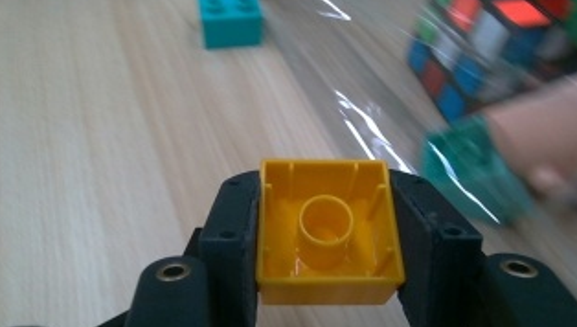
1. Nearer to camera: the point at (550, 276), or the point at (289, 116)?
point at (550, 276)
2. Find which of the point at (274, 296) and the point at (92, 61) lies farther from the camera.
point at (92, 61)
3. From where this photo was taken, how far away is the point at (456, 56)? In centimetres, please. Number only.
17.7
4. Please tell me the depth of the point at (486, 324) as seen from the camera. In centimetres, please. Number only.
6.8
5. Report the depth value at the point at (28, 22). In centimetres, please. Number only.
22.5
